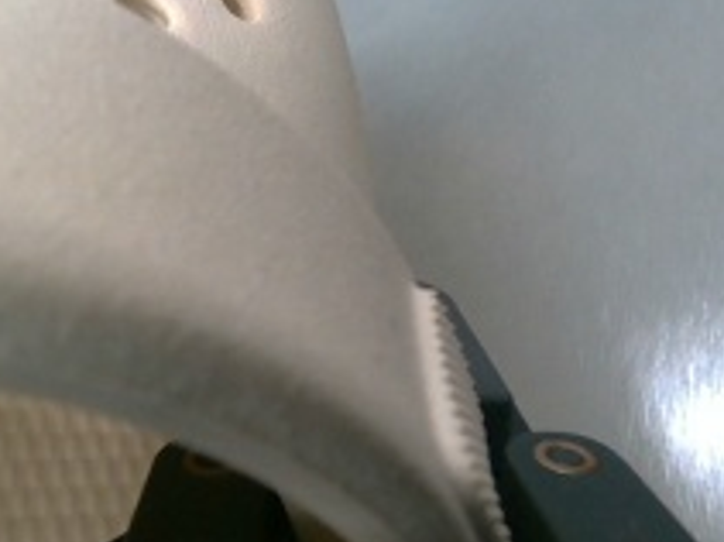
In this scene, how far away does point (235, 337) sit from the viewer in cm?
5.1

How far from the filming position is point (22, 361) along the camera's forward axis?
0.044 metres

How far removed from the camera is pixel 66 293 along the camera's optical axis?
4.5 cm

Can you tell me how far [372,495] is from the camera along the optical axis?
0.057 metres

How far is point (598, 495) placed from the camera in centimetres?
6.9

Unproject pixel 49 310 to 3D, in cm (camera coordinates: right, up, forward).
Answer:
(-1.9, -0.2, 4.4)

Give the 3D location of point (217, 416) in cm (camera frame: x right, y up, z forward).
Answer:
(-1.0, -1.0, 5.1)

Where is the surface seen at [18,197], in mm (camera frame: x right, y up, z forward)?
(-22, 5, 45)

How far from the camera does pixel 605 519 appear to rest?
2.59 inches

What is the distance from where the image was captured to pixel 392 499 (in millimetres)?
58

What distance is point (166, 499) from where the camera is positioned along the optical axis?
6.9cm

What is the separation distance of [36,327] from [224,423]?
0.015 metres

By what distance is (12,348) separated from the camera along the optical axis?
1.72 inches
